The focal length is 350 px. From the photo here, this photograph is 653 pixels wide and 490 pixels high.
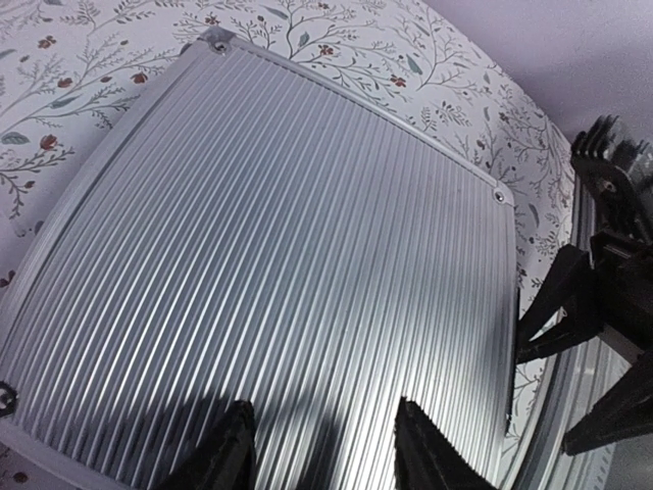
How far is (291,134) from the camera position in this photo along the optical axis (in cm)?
14.5

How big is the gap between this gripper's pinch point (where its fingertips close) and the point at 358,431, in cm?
2.0

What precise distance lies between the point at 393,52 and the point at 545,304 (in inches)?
11.46

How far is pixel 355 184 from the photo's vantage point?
5.76 inches

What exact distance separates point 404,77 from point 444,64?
0.307 feet

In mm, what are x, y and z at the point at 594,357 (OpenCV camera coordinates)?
(277, 120, 268)

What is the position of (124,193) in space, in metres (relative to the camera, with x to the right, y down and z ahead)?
(-0.070, -0.016, 0.108)

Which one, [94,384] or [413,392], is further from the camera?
[413,392]

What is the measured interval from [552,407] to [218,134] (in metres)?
0.308

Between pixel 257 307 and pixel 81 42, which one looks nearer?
pixel 257 307

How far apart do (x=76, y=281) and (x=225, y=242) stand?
5.3 centimetres

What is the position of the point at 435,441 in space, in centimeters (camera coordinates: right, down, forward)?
(2.6, 4.6, 6.8)

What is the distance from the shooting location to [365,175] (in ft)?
0.495

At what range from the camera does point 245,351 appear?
0.335ft

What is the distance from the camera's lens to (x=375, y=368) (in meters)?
0.116

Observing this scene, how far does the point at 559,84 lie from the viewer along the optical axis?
1.432 feet

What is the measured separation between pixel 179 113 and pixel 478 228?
5.98 inches

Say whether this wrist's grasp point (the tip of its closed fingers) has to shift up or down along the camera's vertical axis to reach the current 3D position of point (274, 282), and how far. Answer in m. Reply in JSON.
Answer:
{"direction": "up", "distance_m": 0.038}

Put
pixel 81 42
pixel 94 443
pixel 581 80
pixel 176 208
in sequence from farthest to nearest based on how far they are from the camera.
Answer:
1. pixel 581 80
2. pixel 81 42
3. pixel 176 208
4. pixel 94 443

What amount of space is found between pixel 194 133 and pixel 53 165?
0.108 meters

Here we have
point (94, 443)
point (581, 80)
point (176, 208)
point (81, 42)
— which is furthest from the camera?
point (581, 80)

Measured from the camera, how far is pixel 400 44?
343 millimetres

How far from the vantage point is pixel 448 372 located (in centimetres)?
12.7

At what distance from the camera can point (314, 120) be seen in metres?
0.153

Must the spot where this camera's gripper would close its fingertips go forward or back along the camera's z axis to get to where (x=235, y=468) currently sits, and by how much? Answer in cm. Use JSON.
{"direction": "back", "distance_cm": 2.3}

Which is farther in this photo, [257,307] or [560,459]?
[560,459]

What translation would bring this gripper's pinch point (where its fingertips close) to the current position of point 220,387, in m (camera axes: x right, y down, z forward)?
(-0.031, -0.008, 0.002)
